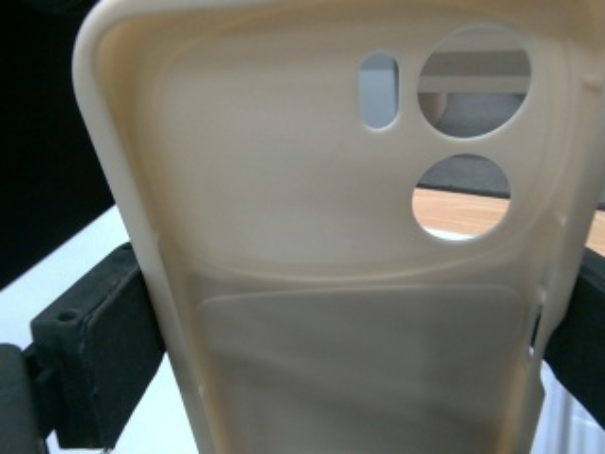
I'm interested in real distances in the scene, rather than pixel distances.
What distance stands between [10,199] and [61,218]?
0.164m

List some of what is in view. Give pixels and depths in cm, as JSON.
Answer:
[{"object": "phone case", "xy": [363, 227], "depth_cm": 7.3}]

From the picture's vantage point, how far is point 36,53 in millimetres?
1213

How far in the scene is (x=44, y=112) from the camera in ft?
4.129

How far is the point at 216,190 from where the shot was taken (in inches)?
2.81

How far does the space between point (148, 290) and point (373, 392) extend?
0.051 m

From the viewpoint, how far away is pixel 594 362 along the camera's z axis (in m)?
0.070

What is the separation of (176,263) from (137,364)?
19mm

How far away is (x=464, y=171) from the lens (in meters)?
1.565

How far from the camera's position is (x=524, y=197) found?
6.9 cm

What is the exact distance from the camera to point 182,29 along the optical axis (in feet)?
0.198

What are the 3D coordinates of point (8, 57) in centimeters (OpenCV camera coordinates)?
(-82.7, -47.6, 116.0)

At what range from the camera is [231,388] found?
3.54 inches

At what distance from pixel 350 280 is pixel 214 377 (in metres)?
0.037

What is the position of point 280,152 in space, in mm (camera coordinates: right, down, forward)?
(-4, -12, 68)

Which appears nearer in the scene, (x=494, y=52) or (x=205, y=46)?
(x=205, y=46)

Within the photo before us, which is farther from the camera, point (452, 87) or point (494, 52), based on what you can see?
point (452, 87)

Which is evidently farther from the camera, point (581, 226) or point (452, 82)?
point (452, 82)
